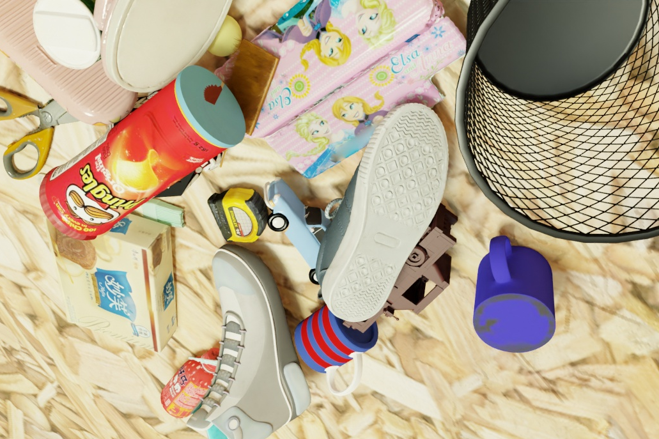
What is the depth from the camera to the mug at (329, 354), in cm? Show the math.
Edges: (373, 323), (342, 396)
True size across the line of sight ≈ 9.8 cm
Size in the image = √((373 − 342)² + (396 − 323)²) = 79 px
Focal length ≈ 590 px
Distance from the camera = focal length × true size / size in the image = 590 × 9.8 / 79 = 73.2 cm
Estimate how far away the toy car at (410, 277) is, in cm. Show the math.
Edges: (456, 216), (361, 331)
True size across the line of sight ≈ 16.8 cm
Size in the image = √((456 − 361)² + (331 − 216)²) = 149 px
Distance from the camera = focal length × true size / size in the image = 590 × 16.8 / 149 = 66.5 cm
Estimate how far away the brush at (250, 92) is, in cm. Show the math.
Edges: (275, 55), (246, 134)
True size across the line of sight ≈ 8.2 cm
Size in the image = √((275 − 246)² + (134 − 55)²) = 84 px
Distance from the camera = focal length × true size / size in the image = 590 × 8.2 / 84 = 57.6 cm
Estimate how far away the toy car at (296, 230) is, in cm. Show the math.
Edges: (269, 181), (318, 283)
True size across the line of sight ≈ 12.8 cm
Size in the image = √((318 − 269)² + (283 − 181)²) = 113 px
Distance from the camera = focal length × true size / size in the image = 590 × 12.8 / 113 = 66.8 cm
